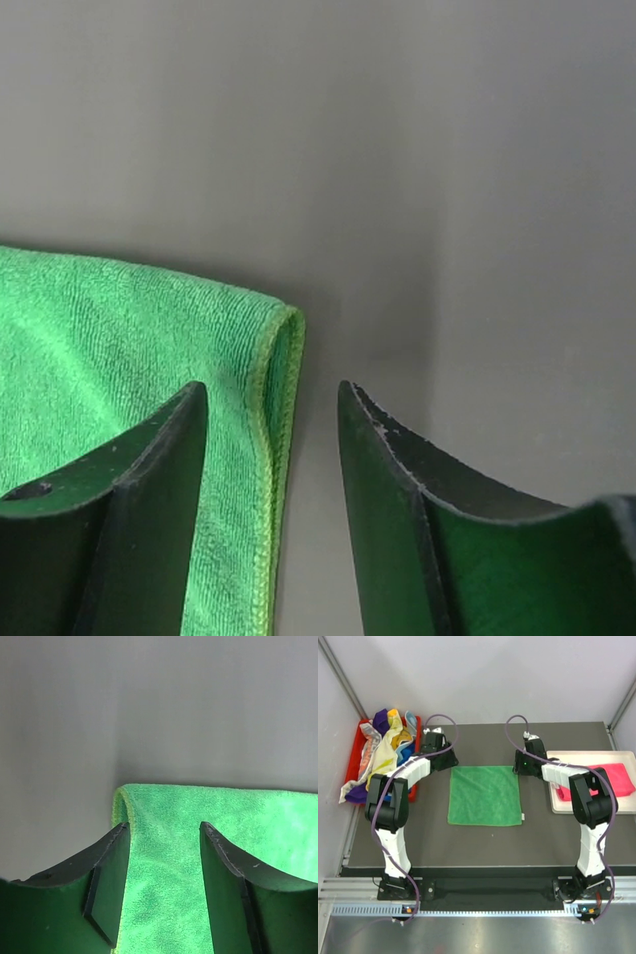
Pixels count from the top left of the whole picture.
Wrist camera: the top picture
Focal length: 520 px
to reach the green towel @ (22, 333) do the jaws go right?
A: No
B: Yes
A: No
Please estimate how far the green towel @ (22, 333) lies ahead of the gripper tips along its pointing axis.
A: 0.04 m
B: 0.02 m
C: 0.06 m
A: 0.04 m
